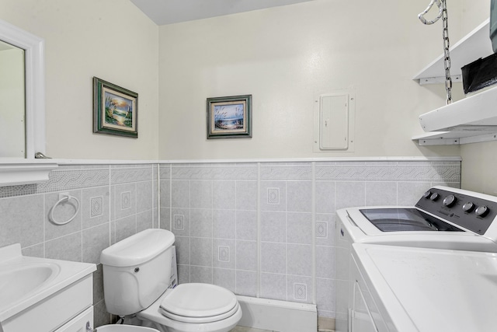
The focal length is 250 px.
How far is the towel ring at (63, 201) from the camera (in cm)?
128.0
